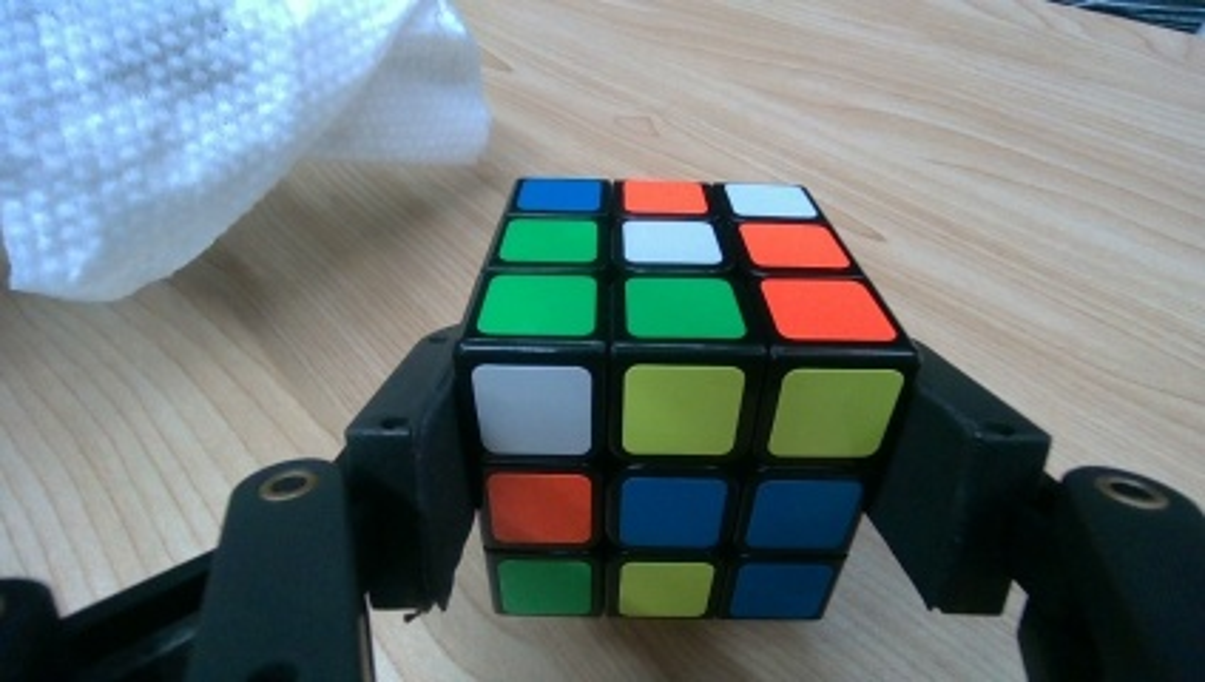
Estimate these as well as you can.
80 millimeters wide hole, the scrambled puzzle cube pass or not
True or false?
=> true
Where along the depth axis is the scrambled puzzle cube, counting from the camera? [mm] Just the number.
=> 70
